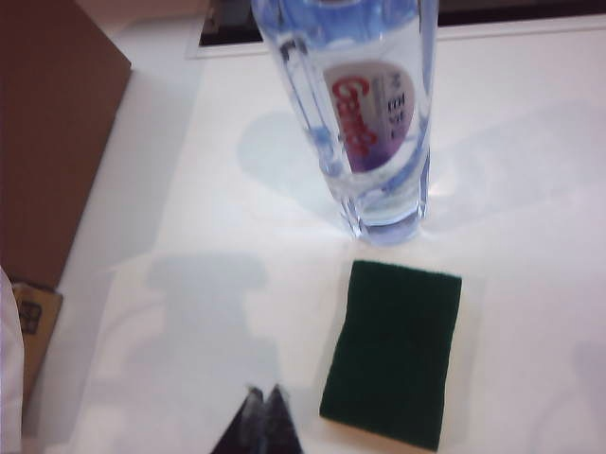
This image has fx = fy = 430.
[request] As seen in the photo, which lies farther from the camera: the bottle at <365, 123> or the sponge at <394, 350>?
[reply] The sponge
[request] Hey, how wide's the sponge at <394, 350>?
[reply] Around 6.6 cm
[request] I need the length of the sponge at <394, 350>.
[reply] Around 9.9 cm
